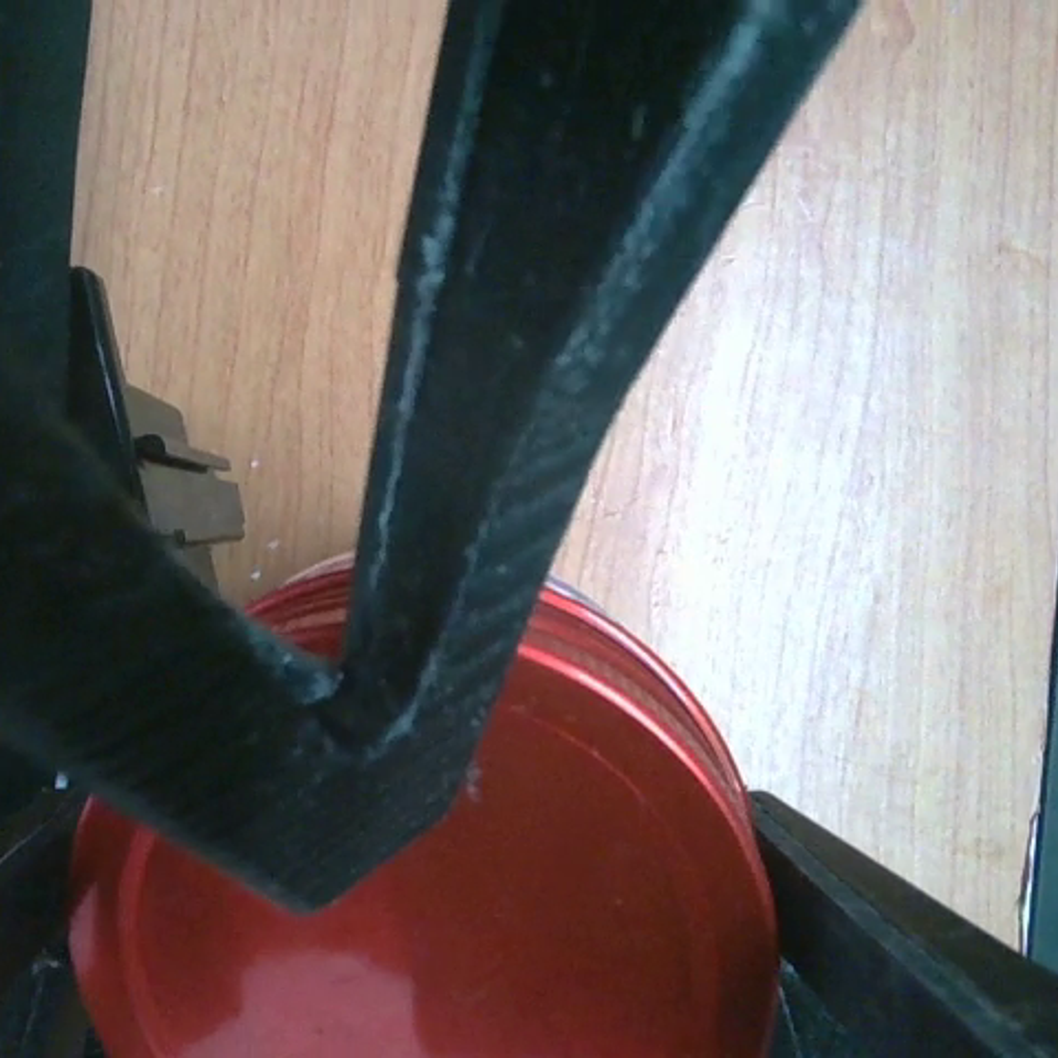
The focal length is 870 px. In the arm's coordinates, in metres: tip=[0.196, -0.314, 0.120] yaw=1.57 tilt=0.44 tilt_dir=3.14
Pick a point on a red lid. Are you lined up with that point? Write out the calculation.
Red lid: pixel (585, 913)
Going straight down, the gripper lands at: (410, 844)
Offset right in the picture ≈ 0.014 m
Offset up in the picture ≈ 0.004 m
Picture right, in the arm's axes = (cos(yaw), sin(yaw)) = (cos(1.57), sin(1.57)) = (0.001, 1.000)
Picture up, in the arm's axes = (-sin(yaw), cos(yaw)) = (-1.000, 0.001)
Move = offset right * picture right + offset up * picture up = 0.014 * (0.001, 1.000) + 0.004 * (-1.000, 0.001) = (-0.004, 0.014) m
Goal = tip + move = (0.196, -0.314) + (-0.004, 0.014) = (0.192, -0.300) m
Distance to move = sqrt((-0.004)^2 + 0.014^2) = 0.015 m
Lined up (within 0.02 m)? 0.015 < 0.02, so yes
